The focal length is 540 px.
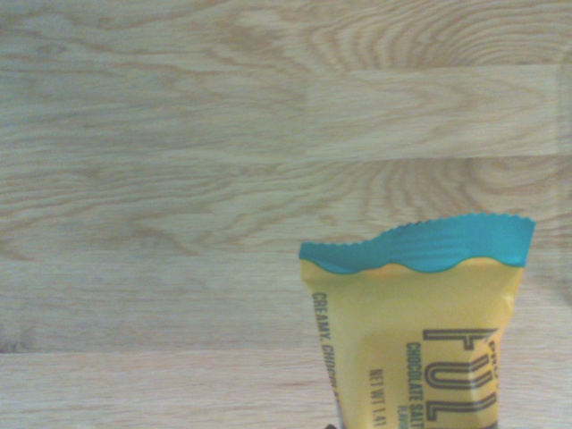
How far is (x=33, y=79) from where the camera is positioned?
1.019ft

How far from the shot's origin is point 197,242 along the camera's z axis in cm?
29.9

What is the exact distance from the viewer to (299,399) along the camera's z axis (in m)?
0.290

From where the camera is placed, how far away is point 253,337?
11.54 inches

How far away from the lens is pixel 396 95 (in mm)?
302

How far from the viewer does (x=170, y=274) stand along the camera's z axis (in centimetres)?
29.8

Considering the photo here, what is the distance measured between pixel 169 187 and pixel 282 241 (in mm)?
70

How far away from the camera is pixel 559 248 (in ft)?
0.956

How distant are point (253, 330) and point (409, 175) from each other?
0.120 meters

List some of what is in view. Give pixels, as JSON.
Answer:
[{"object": "bar", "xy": [415, 327]}]

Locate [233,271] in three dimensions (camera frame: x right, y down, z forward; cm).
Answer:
(-2.9, 3.4, 29.7)

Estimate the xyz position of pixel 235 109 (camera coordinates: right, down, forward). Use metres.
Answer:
(-0.029, -0.056, 0.305)

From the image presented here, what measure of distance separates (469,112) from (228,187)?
0.139 meters

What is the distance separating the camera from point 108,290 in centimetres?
29.9

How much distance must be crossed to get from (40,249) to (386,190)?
193 millimetres
